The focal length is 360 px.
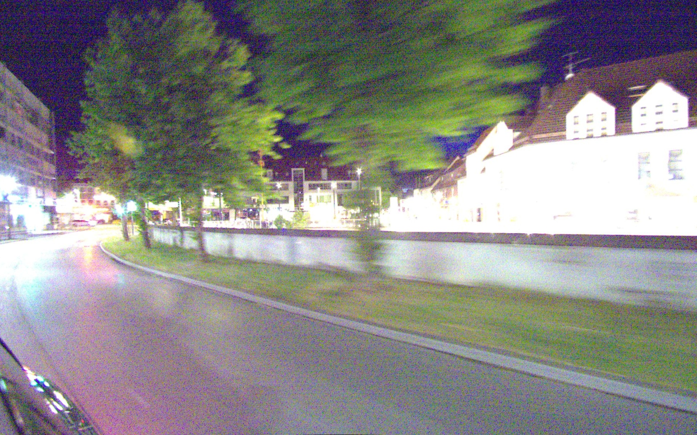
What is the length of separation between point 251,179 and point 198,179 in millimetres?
1780

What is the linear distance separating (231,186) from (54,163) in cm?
5334

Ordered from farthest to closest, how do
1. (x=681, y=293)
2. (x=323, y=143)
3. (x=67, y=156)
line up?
1. (x=67, y=156)
2. (x=323, y=143)
3. (x=681, y=293)

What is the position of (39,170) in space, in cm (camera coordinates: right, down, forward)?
(-3661, -534, 4362)

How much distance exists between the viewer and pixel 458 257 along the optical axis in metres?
6.76

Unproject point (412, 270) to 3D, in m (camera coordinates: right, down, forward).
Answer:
(1.44, 1.09, 7.46)

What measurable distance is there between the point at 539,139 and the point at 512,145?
3534mm

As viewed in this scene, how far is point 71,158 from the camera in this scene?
20925 mm

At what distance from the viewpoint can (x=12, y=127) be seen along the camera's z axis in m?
35.9

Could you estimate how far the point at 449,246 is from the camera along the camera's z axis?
22.6 feet

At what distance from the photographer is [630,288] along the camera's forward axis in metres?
5.09

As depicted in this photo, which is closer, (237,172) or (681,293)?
(681,293)

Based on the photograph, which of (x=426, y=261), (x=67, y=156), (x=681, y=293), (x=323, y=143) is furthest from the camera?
(x=67, y=156)

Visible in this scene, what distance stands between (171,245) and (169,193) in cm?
711

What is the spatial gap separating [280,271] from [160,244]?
14594 millimetres

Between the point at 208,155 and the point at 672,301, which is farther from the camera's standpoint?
the point at 208,155

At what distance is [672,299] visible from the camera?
4796 mm

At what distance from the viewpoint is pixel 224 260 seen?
43.5 feet

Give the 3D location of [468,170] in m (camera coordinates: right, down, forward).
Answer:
(15.34, -5.40, 44.36)

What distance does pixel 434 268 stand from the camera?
7.10 metres

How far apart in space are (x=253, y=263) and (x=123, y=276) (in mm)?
3691

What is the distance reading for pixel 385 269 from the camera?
6.40 meters
